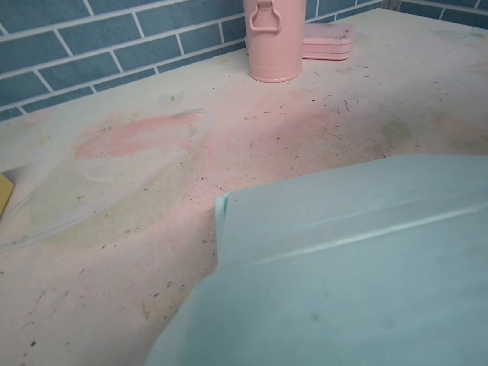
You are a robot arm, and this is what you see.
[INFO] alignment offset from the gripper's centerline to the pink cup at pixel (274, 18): 0.030 meters to the right, then 0.169 meters up.
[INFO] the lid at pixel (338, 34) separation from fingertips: 0.443 meters.
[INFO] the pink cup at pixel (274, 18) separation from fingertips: 0.340 meters.
